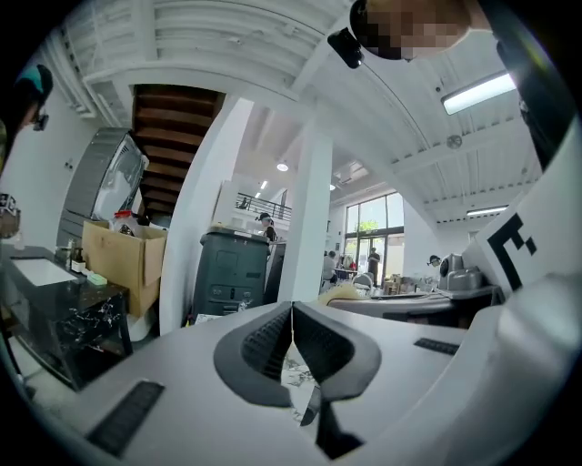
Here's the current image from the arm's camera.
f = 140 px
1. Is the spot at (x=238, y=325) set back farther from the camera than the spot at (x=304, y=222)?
No.
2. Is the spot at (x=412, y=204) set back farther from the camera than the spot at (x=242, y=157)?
No.
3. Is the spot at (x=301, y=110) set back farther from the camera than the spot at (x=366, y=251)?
No.
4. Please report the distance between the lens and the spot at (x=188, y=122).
Around 45.3 inches.
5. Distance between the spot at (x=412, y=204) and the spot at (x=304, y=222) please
Around 122.4 inches.
